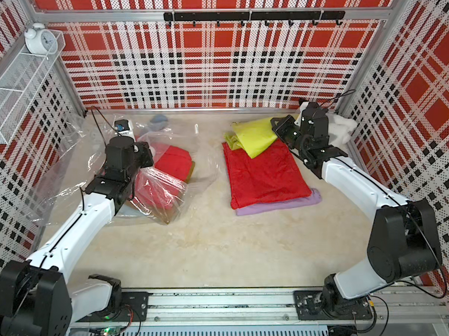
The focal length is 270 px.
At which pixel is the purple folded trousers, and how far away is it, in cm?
(251, 210), 90.9 cm
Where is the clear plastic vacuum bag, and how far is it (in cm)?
(185, 168), 97.2 cm
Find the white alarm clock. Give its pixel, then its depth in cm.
(41, 41), 81.7 cm
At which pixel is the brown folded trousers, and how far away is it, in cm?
(167, 217), 83.1 cm
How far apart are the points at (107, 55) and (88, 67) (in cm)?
10.1
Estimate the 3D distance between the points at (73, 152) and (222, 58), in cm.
70.7
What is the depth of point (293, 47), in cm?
105.2
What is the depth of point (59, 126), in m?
1.10
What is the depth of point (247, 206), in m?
0.90
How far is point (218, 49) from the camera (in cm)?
105.3
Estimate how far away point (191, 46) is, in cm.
105.5
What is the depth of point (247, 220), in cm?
90.8
